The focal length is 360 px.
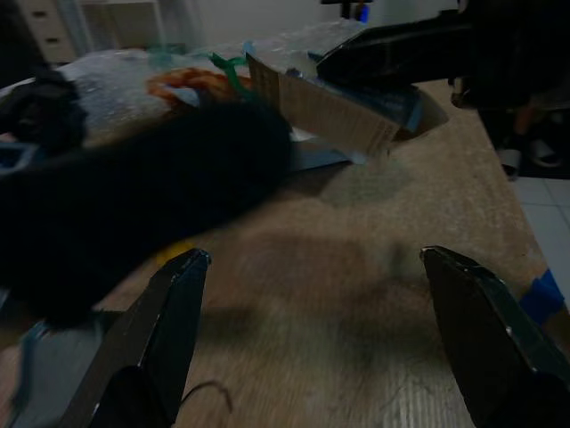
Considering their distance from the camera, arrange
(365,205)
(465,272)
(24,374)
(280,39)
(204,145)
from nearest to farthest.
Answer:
(465,272) → (204,145) → (24,374) → (365,205) → (280,39)

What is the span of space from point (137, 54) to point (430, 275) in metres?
0.527

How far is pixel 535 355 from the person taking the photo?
6.5cm

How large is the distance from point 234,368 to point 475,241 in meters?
0.199

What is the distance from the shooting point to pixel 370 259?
0.886 ft

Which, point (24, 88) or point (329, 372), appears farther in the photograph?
point (24, 88)

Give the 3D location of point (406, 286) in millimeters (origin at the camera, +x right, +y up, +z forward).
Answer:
(81, -49, 248)

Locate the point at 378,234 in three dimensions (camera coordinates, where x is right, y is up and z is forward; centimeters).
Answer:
(7.2, -1.5, 29.0)

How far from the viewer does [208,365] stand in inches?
8.40

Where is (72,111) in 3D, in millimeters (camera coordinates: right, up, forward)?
(-214, 103, 359)

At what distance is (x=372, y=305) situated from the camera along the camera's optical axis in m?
0.238

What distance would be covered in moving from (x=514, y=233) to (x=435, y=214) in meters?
0.059

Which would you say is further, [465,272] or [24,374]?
[24,374]

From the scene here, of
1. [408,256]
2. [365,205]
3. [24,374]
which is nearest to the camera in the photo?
[24,374]

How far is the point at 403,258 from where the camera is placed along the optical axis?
0.879 ft

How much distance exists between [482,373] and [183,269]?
0.232 ft

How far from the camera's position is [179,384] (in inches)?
3.11

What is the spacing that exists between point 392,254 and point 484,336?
0.199m

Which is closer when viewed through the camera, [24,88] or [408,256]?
[408,256]

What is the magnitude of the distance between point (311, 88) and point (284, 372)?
0.156 m

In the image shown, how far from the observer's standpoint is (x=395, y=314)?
23.2 centimetres

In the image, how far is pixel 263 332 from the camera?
0.228m

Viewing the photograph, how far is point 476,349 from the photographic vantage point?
0.079 m
